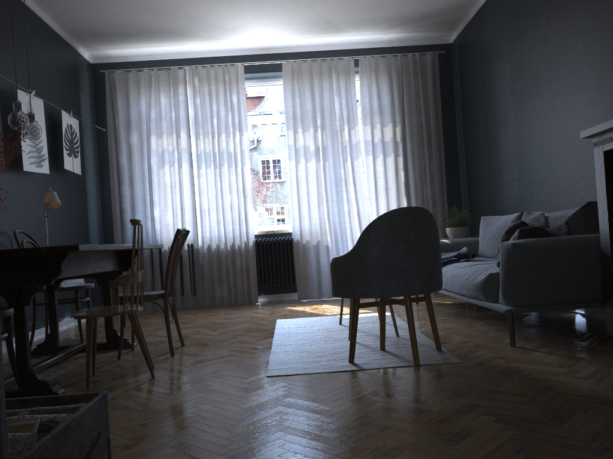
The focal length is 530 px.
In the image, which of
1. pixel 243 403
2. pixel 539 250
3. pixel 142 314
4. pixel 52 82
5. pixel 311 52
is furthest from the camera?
pixel 311 52

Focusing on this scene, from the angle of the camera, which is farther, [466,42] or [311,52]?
[311,52]

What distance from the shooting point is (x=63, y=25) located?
5320 mm

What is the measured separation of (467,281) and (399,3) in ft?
10.5

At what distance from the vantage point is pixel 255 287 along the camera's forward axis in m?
6.11

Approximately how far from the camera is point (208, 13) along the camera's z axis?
5258 millimetres

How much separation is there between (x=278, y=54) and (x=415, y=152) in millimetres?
2006

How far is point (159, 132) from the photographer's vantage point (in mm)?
6087

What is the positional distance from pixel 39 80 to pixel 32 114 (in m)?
1.84

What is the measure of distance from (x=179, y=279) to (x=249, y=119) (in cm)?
211

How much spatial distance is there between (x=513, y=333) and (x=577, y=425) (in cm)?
126

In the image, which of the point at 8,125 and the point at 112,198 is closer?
the point at 8,125

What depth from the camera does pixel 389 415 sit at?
198 centimetres

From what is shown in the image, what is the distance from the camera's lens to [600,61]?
3466 millimetres

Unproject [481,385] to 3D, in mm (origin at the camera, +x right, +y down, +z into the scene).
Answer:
(752, 633, 2279)

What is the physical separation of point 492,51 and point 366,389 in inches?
161

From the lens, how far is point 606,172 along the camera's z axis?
278 cm

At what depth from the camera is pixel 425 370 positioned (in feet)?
8.48

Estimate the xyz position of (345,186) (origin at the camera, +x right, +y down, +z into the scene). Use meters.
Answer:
(0.45, -0.59, 6.12)

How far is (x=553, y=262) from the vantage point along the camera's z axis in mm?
2898

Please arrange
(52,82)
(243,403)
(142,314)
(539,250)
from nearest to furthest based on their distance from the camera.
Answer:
1. (243,403)
2. (539,250)
3. (52,82)
4. (142,314)

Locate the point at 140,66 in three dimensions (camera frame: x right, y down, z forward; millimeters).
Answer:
(-1957, -2036, 6277)

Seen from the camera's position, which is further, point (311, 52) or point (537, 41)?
point (311, 52)
